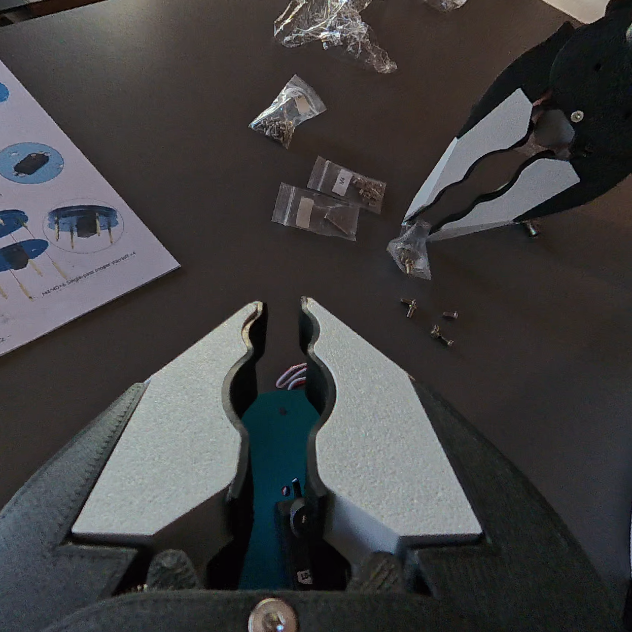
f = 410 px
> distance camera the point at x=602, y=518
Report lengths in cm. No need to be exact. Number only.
25
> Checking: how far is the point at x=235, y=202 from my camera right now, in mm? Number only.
297
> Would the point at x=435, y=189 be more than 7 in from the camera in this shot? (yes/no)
Yes.
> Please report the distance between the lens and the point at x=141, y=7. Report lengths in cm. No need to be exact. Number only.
40
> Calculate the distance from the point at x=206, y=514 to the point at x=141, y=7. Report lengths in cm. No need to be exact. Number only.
49
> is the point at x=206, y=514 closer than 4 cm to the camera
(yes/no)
No.
